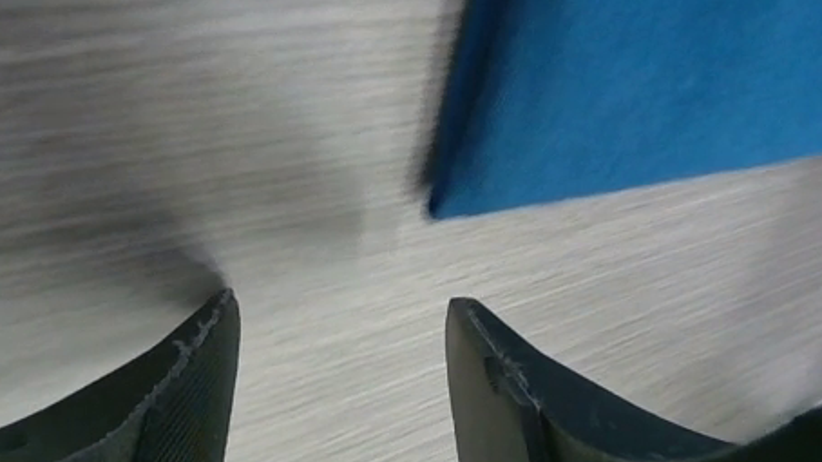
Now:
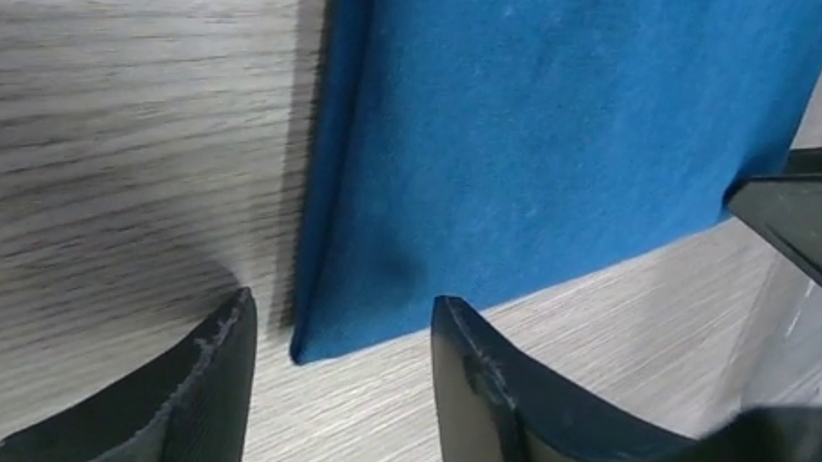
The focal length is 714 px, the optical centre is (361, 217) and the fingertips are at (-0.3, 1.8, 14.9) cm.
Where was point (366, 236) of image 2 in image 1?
[519, 84]
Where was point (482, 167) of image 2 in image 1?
[644, 23]
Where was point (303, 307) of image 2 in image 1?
[444, 160]
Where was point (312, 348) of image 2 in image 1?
[450, 203]
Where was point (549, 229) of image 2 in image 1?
[701, 106]
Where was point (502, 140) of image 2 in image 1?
out of view
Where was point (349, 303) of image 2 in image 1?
[492, 159]
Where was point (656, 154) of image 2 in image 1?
out of view
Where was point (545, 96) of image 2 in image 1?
out of view
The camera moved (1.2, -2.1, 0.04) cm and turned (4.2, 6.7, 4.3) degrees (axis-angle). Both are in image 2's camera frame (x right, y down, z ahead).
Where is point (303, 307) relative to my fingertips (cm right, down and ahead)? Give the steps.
Same point in image 1: (444, 160)
Lens distortion: small
With the camera's turn undone = (444, 160) rotated by (-4.2, -6.7, -4.3) degrees = (358, 210)
Shift in y = 210 - 307 = -97 px
Pixels from centre = 210 - 217 = -7 px
Depth = (focal length × move down - pixels from centre × move ahead) / shift = (714 × (-2.1) - (-7) × 0.04) / (-97) = (-1499.4 - (-0.28)) / (-97) = -1499.12 / (-97) = 15.5 cm
Right of the camera = (x - centre x) × depth / focal length = (303 - 361) × 15.5 / 714 = -1.3 cm
Down from the camera = (y - centre y) × depth / focal length = (307 - 217) × 15.5 / 714 = 2.0 cm
Offset = (right, down, depth) - fingertips = (-1.3, 2.0, 15.5) - (-0.3, 1.8, 14.9) = (-1.0, 0.2, 0.6) cm
Would the fingertips close on that exact spot? yes
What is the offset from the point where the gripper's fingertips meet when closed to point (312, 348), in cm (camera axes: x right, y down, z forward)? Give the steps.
Same point in image 1: (450, 203)
Lens distortion: small
With the camera's turn undone = (450, 203) rotated by (-4.2, -6.7, -4.3) degrees = (367, 252)
Shift in y = 252 - 348 = -96 px
Pixels from centre = 252 - 217 = 35 px
Depth = (focal length × move down - pixels from centre × move ahead) / shift = (714 × (-2.1) - 35 × 0.04) / (-96) = (-1499.4 - 1.4) / (-96) = -1500.8 / (-96) = 15.6 cm
Right of the camera = (x - centre x) × depth / focal length = (312 - 361) × 15.6 / 714 = -1.1 cm
Down from the camera = (y - centre y) × depth / focal length = (348 - 217) × 15.6 / 714 = 2.9 cm
Offset = (right, down, depth) - fingertips = (-1.1, 2.9, 15.6) - (-0.3, 1.8, 14.9) = (-0.8, 1.1, 0.7) cm
Would the fingertips close on that exact spot? maybe
